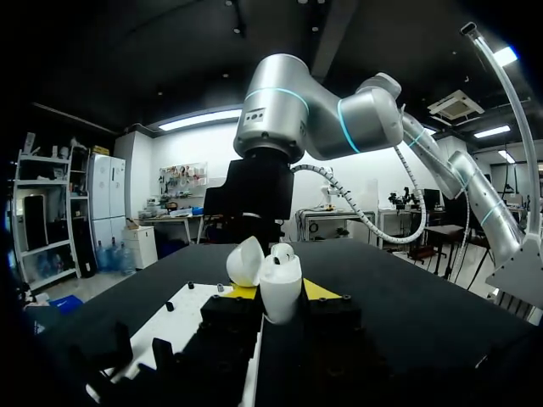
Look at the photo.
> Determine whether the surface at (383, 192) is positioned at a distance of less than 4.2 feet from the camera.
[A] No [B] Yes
[A] No
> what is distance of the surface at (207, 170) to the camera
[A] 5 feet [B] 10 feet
[B] 10 feet
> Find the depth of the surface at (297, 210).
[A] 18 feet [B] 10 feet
[B] 10 feet
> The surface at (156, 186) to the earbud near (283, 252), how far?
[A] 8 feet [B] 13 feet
[B] 13 feet
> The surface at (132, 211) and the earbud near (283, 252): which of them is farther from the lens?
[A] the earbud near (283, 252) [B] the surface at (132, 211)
[B] the surface at (132, 211)
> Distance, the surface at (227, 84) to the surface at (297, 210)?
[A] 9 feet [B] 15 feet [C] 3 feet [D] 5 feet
[A] 9 feet
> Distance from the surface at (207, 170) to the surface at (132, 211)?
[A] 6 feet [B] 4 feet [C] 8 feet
[A] 6 feet
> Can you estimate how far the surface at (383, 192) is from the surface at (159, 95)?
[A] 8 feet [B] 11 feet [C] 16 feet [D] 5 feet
[C] 16 feet
